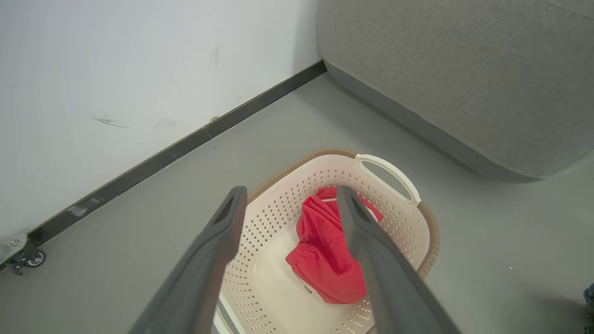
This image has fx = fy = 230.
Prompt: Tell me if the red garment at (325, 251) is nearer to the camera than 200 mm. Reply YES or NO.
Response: NO

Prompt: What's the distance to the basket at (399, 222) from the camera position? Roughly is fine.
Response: 358 mm, roughly.

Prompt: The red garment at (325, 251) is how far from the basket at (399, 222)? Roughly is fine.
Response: Estimated: 126 mm.

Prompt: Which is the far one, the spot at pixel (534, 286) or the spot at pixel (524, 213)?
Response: The spot at pixel (524, 213) is farther.

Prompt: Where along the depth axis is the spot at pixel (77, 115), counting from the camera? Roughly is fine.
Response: It's 409 mm away.

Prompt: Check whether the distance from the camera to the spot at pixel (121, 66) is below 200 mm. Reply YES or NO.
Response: NO

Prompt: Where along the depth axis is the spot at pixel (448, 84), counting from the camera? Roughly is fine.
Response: Roughly 367 mm.

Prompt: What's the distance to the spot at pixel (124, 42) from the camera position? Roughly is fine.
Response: Around 385 mm.

